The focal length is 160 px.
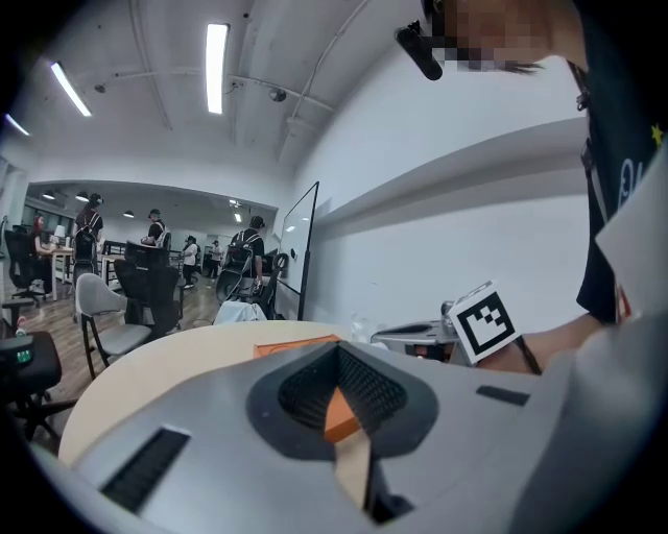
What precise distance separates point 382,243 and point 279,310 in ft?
8.567

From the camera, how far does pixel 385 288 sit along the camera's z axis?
0.844 m

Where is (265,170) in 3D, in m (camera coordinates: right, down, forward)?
(-1.377, -1.932, 2.706)

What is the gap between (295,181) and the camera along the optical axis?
8.754 ft

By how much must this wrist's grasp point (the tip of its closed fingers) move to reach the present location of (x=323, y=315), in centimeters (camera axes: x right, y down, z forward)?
(-11.6, 40.0, 131.3)

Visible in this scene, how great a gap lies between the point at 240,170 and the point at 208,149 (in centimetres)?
83.0

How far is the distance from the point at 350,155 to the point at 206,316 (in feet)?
9.767

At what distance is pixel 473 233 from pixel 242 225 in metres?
5.174

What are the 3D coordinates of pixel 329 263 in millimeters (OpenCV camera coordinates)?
(-49, -34, 1447)

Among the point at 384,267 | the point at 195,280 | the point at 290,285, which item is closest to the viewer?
the point at 384,267

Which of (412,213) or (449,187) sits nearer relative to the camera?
(449,187)

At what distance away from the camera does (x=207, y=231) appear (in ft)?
12.265

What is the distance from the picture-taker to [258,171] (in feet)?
8.664

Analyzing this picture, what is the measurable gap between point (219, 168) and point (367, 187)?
3.111 meters

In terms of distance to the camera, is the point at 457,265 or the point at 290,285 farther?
the point at 290,285

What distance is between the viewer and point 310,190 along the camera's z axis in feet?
4.205

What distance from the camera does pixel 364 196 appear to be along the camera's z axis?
0.866 meters

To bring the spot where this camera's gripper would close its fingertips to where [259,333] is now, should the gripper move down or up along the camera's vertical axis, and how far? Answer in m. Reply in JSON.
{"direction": "down", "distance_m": 0.213}

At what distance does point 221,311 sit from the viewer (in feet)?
3.519

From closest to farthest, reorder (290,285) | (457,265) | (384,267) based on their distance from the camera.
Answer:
(457,265)
(384,267)
(290,285)

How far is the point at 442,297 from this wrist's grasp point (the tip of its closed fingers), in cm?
63.5

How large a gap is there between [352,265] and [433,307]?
2.123 ft

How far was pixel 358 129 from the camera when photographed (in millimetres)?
998

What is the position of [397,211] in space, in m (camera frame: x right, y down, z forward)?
(0.353, -0.316, 0.828)

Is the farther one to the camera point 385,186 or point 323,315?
point 323,315

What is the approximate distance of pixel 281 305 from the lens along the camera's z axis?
2811 millimetres

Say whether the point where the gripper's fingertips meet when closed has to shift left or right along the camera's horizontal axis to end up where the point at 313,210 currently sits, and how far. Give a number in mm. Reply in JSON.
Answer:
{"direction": "left", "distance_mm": 168}
